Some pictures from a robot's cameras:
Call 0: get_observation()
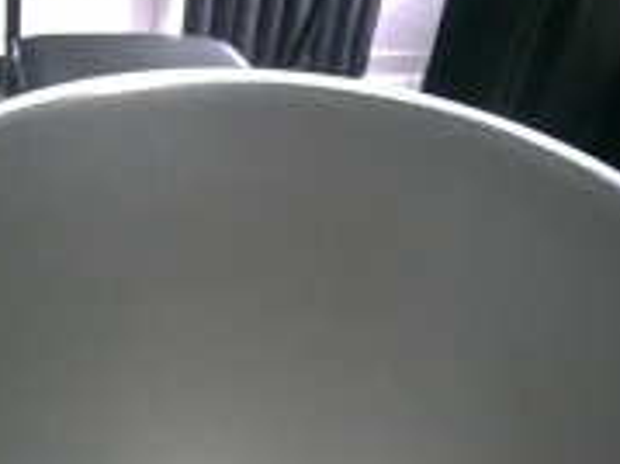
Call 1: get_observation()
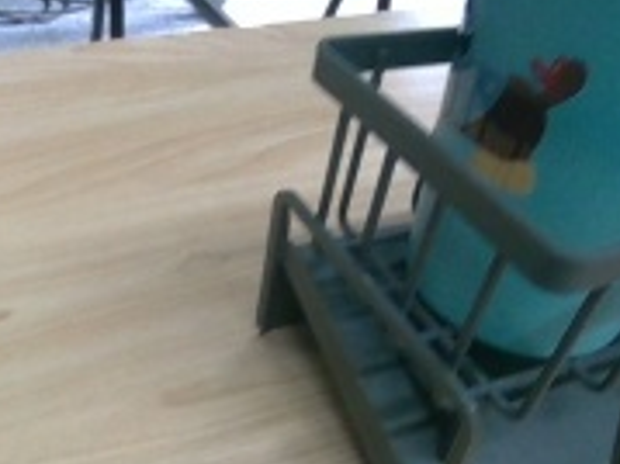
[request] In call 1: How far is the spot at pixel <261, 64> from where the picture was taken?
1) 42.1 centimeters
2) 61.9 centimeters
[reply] 1) 42.1 centimeters
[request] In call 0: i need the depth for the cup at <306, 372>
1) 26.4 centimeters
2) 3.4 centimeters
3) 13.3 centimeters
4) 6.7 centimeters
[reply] 3) 13.3 centimeters
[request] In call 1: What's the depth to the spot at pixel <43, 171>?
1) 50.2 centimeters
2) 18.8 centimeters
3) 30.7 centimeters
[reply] 3) 30.7 centimeters
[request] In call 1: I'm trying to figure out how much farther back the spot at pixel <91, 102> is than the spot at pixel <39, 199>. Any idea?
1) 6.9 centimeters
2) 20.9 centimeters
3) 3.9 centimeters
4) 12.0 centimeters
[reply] 1) 6.9 centimeters
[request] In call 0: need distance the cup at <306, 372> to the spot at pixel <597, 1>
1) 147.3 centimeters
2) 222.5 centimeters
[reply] 1) 147.3 centimeters
